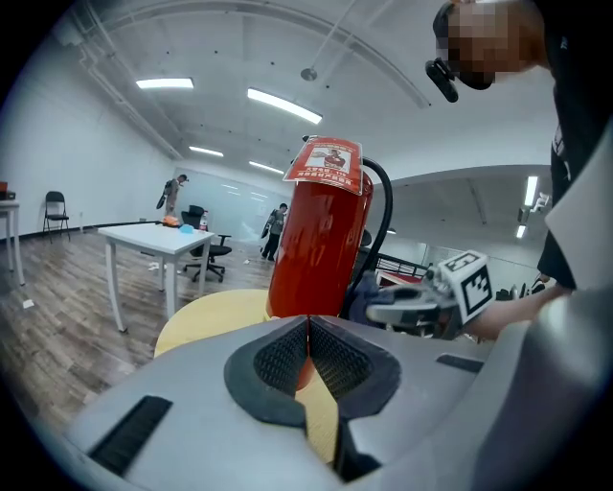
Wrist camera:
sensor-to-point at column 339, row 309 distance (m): 0.23
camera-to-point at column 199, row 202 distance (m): 4.67
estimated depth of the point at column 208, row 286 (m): 1.72
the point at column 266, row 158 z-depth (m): 5.31
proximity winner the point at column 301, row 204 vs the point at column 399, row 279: point at column 301, row 204
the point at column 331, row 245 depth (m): 0.20
